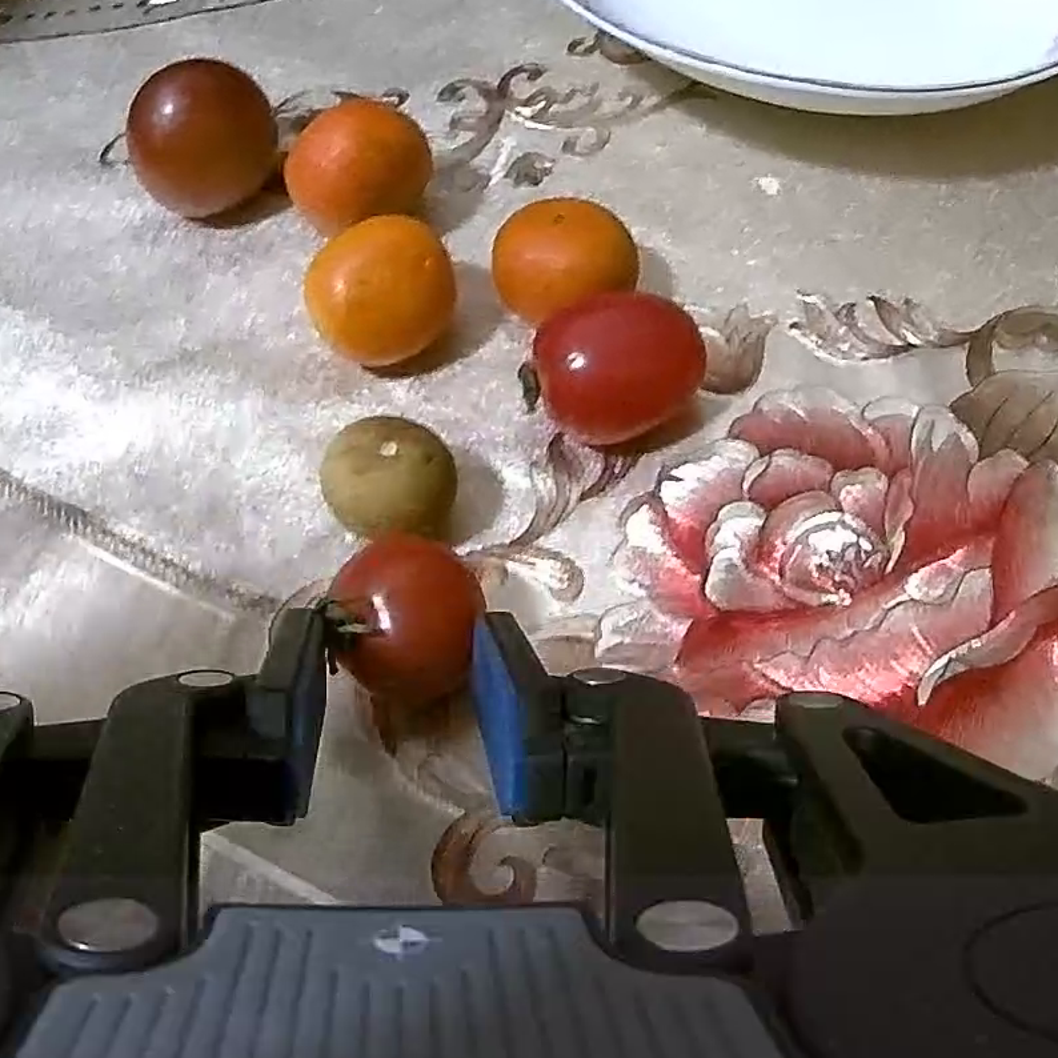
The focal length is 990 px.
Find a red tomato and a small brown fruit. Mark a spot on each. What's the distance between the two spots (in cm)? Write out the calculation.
Red tomato: at (617, 368), depth: about 18.0 cm
Small brown fruit: at (388, 479), depth: about 17.9 cm
Gap in the image plane: about 4.7 cm
Depth gap = 18.0 - 17.9 = 0.1 cm
Distance = sqrt(gap in the image plane^2 + depth gap^2) = sqrt(4.7^2 + 0.1^2) = 4.7 cm
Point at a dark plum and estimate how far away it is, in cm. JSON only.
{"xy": [201, 135], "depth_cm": 23.5}
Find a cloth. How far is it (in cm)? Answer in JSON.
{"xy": [868, 285], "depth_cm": 20.2}
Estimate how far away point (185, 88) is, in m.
0.23
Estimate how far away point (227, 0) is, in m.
0.32
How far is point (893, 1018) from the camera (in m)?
0.04
